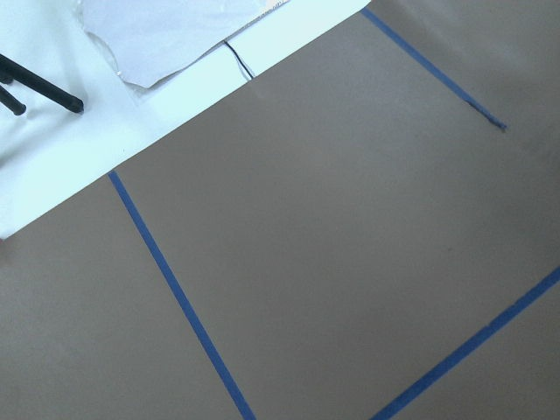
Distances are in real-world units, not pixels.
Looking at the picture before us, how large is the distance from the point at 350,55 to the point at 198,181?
259 mm

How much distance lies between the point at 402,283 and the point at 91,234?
36.0 centimetres

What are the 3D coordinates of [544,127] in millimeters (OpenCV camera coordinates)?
(299, -96, 459)

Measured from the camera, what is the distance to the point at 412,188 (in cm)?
45.2

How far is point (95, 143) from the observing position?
2.208ft

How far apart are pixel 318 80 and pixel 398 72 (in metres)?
0.10

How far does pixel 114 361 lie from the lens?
1.390 ft

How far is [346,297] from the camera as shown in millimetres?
416

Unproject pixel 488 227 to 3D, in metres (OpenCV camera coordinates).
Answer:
(0.217, 0.015, 0.424)

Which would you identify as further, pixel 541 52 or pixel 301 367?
pixel 541 52

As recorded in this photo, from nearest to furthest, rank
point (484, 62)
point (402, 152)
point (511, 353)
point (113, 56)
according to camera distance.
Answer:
1. point (511, 353)
2. point (402, 152)
3. point (484, 62)
4. point (113, 56)

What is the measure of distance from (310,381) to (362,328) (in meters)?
0.07

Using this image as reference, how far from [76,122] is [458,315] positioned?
0.65m

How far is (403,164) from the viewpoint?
46.5cm

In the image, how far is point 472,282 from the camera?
405 millimetres

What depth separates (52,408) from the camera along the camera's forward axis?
41.4 centimetres

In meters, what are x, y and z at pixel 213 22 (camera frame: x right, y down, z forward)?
(-0.121, -0.343, 0.733)

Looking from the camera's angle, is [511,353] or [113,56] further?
[113,56]

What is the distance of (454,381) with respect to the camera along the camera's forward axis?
1.226 feet

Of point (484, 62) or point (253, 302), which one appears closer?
point (253, 302)

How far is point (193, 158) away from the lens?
507 mm

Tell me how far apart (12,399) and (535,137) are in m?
0.63

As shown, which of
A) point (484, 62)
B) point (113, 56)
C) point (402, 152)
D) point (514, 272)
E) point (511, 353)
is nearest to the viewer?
point (511, 353)
